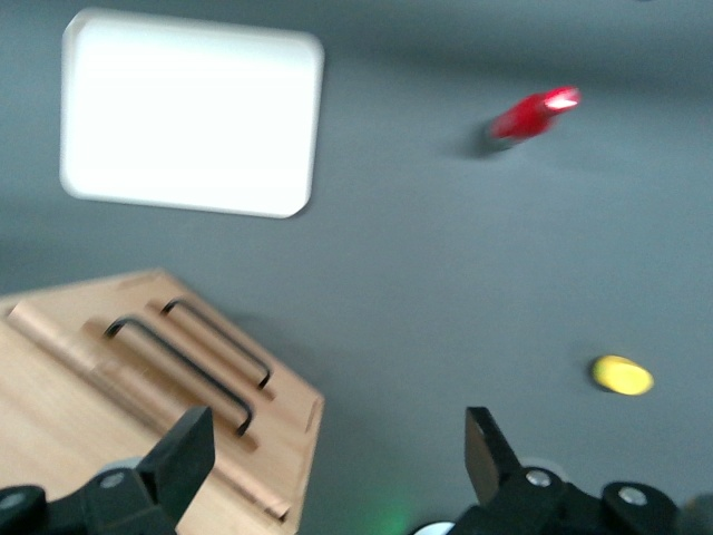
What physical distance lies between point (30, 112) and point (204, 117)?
26.6cm

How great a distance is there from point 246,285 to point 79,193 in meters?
0.297

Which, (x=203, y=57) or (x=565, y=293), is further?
(x=565, y=293)

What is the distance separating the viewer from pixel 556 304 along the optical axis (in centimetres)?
69.5

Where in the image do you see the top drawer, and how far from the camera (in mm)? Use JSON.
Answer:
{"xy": [134, 373], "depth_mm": 378}

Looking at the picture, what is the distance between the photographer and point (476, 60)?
647 mm

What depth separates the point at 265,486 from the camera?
1.230ft

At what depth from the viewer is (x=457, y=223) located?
0.676m

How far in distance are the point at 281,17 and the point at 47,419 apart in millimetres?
594

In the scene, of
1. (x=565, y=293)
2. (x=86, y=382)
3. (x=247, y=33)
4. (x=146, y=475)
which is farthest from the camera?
(x=565, y=293)

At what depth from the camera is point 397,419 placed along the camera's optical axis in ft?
2.356

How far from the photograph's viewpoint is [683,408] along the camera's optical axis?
0.719 meters

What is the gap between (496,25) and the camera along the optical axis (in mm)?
641

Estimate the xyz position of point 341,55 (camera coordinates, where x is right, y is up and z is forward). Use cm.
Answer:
(-3.0, 32.1, 64.4)

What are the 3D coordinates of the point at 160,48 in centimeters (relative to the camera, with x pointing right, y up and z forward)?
(-30.1, 32.9, 63.8)

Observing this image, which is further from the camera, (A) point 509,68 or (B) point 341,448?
(B) point 341,448

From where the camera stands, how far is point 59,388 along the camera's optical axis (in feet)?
1.090

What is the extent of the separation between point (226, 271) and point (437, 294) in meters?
0.338
